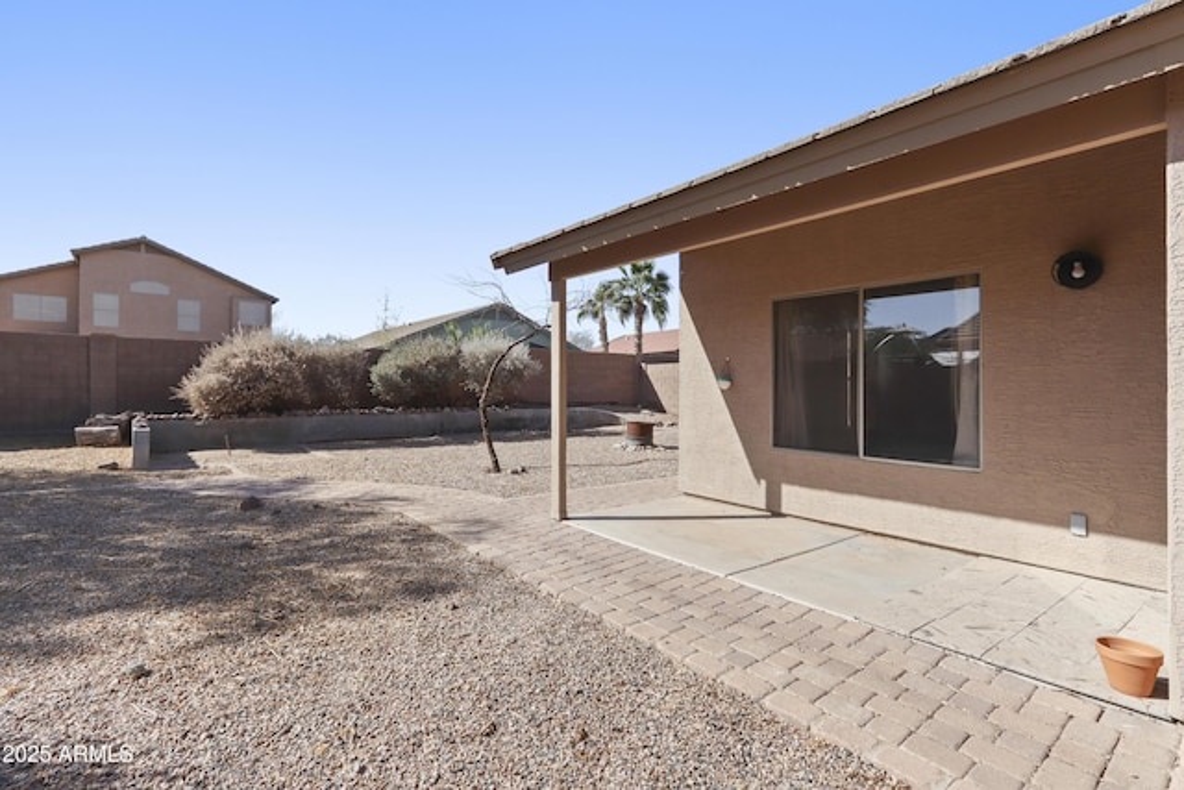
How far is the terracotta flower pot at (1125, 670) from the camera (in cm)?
247.3
